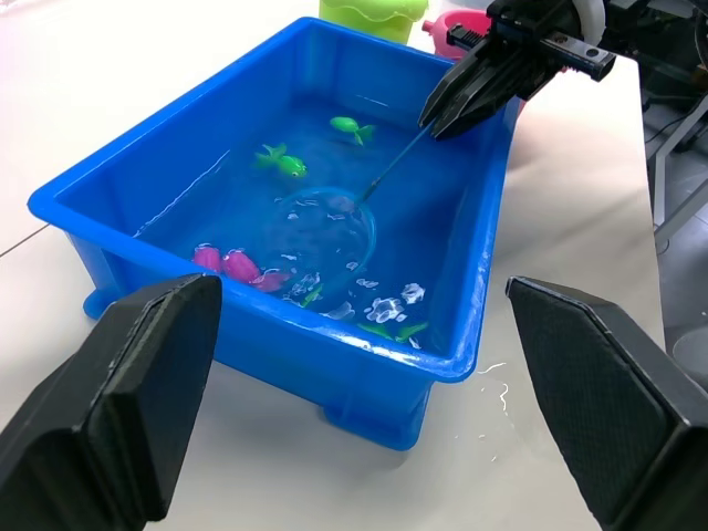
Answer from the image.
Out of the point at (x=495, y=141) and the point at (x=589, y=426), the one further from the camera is the point at (x=495, y=141).
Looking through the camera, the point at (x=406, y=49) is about 342 mm away.
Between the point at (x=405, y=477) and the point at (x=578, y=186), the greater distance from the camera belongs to the point at (x=578, y=186).
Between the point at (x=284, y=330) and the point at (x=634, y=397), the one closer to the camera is the point at (x=634, y=397).
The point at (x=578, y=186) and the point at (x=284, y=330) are 346 mm apart.
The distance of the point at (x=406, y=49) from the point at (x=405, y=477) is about 306 mm.
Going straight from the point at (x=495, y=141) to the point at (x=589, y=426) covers 237 mm.
